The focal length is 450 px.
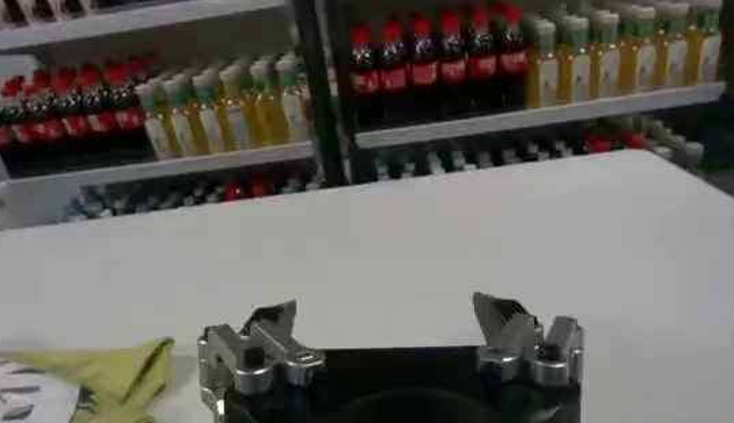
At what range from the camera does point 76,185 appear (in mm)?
1187

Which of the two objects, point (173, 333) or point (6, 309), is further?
point (6, 309)

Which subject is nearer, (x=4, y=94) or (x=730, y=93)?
(x=730, y=93)

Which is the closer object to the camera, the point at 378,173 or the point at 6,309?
the point at 6,309

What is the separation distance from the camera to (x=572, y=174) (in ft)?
1.876

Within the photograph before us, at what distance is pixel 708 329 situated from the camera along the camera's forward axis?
0.308m

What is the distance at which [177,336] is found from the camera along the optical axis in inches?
15.45

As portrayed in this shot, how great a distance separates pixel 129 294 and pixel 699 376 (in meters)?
0.495

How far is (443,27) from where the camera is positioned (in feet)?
3.414

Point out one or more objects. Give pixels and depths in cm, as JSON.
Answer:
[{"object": "T-shirt", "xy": [99, 380], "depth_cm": 34.0}]

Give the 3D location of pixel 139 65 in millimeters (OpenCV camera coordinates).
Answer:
(-606, -387, 1207)

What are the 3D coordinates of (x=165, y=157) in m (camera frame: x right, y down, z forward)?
(-0.518, -0.140, 1.166)

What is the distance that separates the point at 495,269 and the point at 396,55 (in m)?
0.773

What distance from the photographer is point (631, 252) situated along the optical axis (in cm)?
40.4

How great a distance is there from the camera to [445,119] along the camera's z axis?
1.089m

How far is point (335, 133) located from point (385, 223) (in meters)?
0.545

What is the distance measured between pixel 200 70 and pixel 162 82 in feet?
0.382

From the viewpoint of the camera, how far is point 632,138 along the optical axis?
111.8cm
